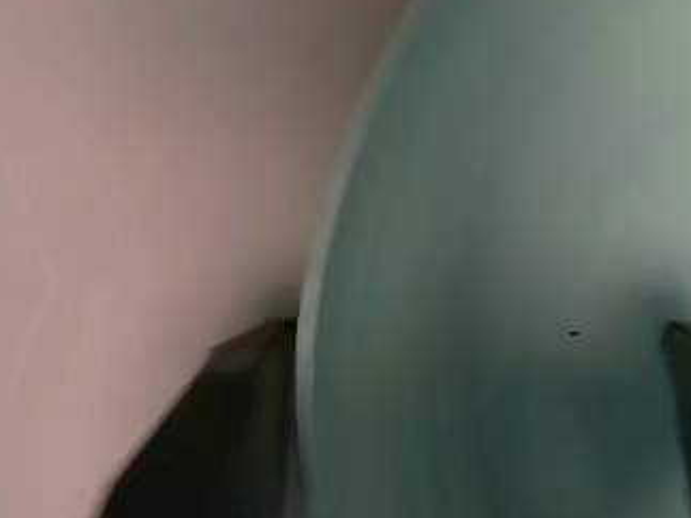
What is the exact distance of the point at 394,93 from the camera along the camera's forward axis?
11.0 cm

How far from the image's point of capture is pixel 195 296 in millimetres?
129

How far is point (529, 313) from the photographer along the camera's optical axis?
4.34 inches

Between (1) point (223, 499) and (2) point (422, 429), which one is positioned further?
(2) point (422, 429)

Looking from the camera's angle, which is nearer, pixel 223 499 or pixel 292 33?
pixel 223 499

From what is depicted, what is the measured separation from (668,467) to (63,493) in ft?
0.294

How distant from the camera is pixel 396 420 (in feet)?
0.369

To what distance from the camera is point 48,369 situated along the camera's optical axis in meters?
0.131

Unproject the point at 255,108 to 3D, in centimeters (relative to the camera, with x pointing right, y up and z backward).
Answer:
(-1.3, 2.3, -12.7)

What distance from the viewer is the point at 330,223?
0.382 ft

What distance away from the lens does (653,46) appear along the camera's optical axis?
0.350 ft

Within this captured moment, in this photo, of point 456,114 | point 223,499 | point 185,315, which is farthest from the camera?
point 185,315

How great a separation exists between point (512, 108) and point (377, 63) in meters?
0.024

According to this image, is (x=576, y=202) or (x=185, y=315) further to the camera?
(x=185, y=315)

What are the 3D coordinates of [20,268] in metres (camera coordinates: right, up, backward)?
(-0.049, -0.001, -0.130)

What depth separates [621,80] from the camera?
10.7cm

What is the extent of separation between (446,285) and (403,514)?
0.103 ft

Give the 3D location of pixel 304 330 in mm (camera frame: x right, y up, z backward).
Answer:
(-5, -10, -113)

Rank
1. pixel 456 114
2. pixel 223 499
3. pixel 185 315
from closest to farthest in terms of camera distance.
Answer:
pixel 223 499
pixel 456 114
pixel 185 315

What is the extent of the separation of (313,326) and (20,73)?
6.0 centimetres

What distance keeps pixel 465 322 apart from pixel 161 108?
0.056m

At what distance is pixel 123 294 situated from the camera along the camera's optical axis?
12.9cm
